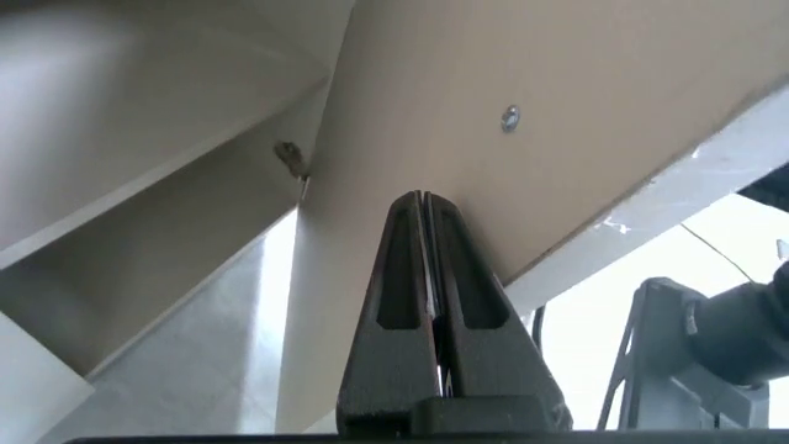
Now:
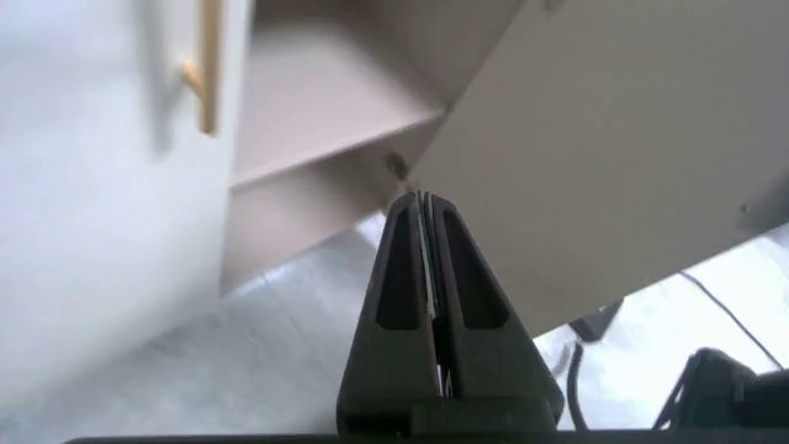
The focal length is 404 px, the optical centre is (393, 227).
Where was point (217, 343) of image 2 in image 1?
[121, 423]
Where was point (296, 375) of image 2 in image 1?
[233, 427]
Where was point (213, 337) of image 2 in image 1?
[114, 417]
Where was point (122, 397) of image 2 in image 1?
out of view
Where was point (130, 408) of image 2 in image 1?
out of view
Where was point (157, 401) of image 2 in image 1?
out of view
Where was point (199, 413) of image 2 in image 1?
out of view
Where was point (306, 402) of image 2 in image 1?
out of view
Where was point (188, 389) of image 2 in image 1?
out of view
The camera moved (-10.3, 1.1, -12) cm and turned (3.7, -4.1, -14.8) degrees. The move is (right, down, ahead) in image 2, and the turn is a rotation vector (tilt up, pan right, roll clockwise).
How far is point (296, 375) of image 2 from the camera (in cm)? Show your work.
Match in image 1: (233, 427)
Lens distortion: small
Corrected for the turn = (233, 427) rotated by (-3.7, 4.1, 14.8) degrees = (212, 409)
Disparity in x = 212 − 296 = -84 px
Pixels from centre = 212 − 393 = -181 px
Depth = (focal length × move right − pixels from centre × move ahead) ÷ disparity = (404 × (-10.3) − (-181) × (-12)) ÷ (-84) = (-4161.2 − 2172) ÷ (-84) = -6333.2 ÷ (-84) = 75.4 cm
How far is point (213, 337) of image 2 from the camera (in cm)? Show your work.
Match in image 1: (114, 417)
Lens distortion: small
Corrected for the turn = (114, 417) rotated by (-3.7, 4.1, 14.8) degrees = (107, 366)
Disparity in x = 107 − 213 = -106 px
Pixels from centre = 107 − 393 = -286 px
Depth = (focal length × move right − pixels from centre × move ahead) ÷ disparity = (404 × (-10.3) − (-286) × (-12)) ÷ (-106) = (-4161.2 − 3432) ÷ (-106) = -7593.2 ÷ (-106) = 71.6 cm
